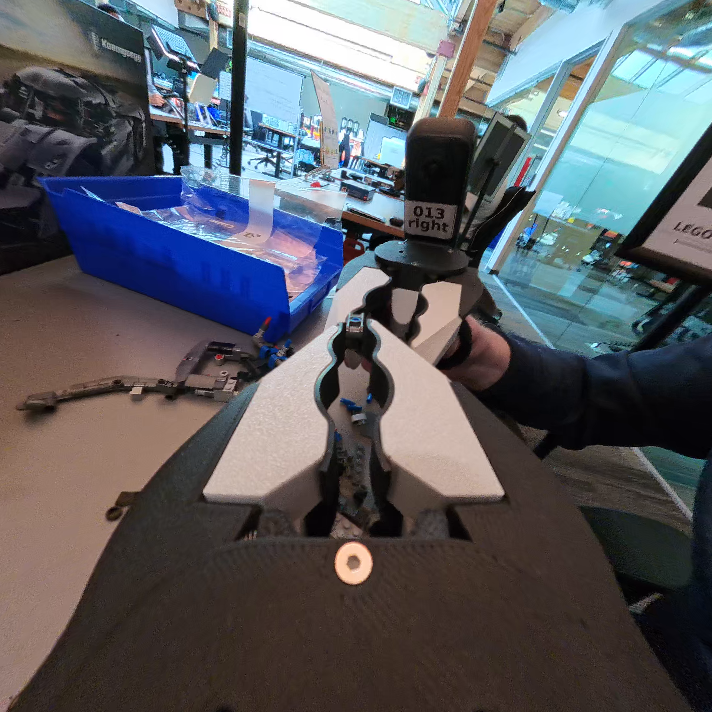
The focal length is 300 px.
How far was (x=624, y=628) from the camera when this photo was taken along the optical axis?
0.149ft

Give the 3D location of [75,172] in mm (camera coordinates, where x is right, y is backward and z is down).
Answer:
(-350, -373, -230)

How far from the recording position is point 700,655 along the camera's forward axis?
218 mm

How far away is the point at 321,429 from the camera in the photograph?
3.09 inches

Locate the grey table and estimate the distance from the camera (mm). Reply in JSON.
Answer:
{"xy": [77, 462], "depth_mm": 199}

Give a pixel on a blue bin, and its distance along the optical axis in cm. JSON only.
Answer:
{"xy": [173, 246], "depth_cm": 31.3}

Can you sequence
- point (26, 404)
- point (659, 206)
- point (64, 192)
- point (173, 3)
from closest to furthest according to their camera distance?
point (26, 404), point (64, 192), point (659, 206), point (173, 3)

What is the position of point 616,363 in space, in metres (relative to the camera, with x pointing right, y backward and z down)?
(0.309, -0.354, 0.009)

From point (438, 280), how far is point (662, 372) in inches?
11.49

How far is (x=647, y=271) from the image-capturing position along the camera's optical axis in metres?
3.665

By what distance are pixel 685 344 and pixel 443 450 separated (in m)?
0.411

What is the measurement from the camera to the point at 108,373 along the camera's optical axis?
0.262m

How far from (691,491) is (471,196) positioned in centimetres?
187.5

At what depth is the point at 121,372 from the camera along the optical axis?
26.7 cm

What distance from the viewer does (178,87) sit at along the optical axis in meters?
2.498

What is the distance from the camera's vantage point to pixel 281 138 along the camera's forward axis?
474.2cm

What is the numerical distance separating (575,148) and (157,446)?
16.185ft

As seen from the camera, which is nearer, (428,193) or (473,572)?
(473,572)

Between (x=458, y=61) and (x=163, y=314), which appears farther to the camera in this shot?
(x=458, y=61)

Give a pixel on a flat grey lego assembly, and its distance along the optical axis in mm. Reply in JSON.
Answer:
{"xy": [193, 372], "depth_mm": 291}
